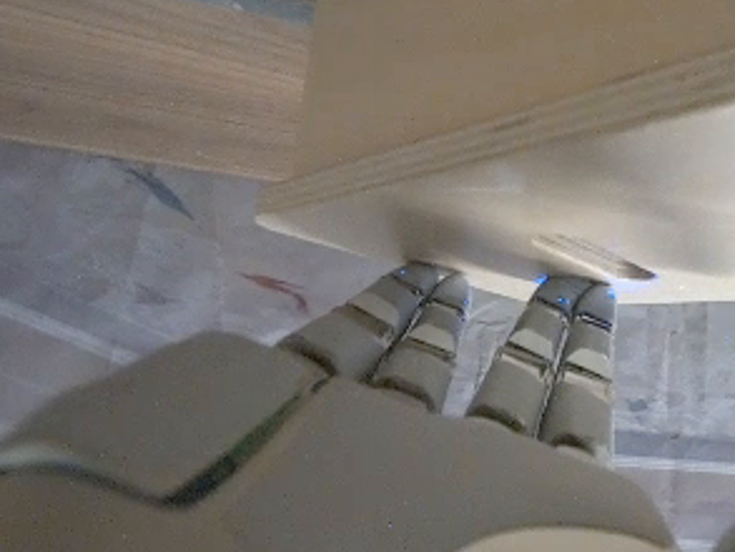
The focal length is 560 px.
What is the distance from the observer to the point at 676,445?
46.3cm

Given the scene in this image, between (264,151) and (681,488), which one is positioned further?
(681,488)

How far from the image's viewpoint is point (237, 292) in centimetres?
50.7

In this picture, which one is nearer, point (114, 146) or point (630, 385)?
point (114, 146)

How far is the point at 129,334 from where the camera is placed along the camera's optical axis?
50.1 cm

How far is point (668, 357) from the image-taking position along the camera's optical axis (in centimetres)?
48.5

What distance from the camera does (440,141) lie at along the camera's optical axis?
0.091m

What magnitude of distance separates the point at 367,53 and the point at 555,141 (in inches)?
2.07

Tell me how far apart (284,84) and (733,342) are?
47.7 cm

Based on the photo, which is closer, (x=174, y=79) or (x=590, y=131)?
(x=590, y=131)

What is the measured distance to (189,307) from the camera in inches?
19.87

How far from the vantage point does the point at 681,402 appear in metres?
0.473

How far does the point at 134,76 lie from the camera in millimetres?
282

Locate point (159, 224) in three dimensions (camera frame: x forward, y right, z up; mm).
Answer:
(511, -156, 38)

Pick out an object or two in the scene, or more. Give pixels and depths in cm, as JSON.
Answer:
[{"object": "box", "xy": [718, 38], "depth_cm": 5.6}]

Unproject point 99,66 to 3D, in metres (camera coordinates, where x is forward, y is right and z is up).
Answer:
(0.280, -0.108, 0.082)

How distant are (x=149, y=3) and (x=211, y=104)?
0.065 m
